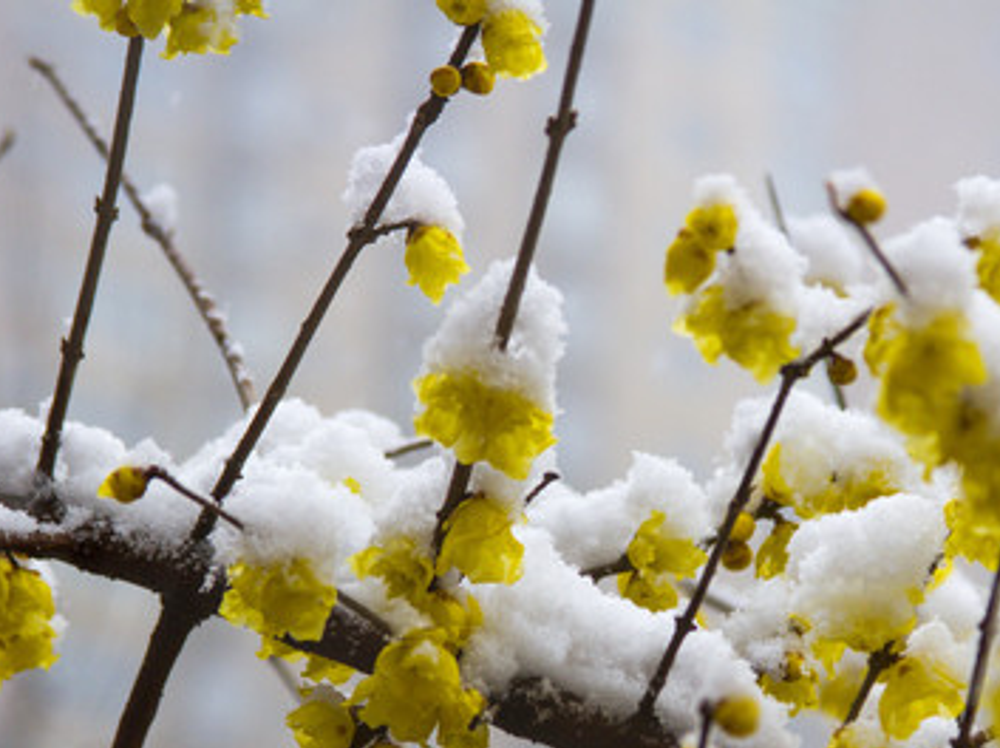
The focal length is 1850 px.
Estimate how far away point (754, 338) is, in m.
0.325
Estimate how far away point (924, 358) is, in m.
0.286
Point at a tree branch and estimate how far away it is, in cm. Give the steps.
Location: (86, 276)
Edges: (41, 508), (137, 38)
Size in pixels = sqrt((137 - 41)^2 + (508 - 38)^2) = 480 px
Real size: about 8.8 cm
Distance = focal length * real size / size in pixels = 1850 * 8.8 / 480 = 33.9 cm
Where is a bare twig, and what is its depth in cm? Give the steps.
Location: (335, 287)
Edges: (199, 536), (477, 26)
Size in pixels = sqrt((477 - 199)^2 + (536 - 26)^2) = 581 px
Real size: about 10.4 cm
Distance = focal length * real size / size in pixels = 1850 * 10.4 / 581 = 33.1 cm
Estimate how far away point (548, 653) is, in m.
0.345
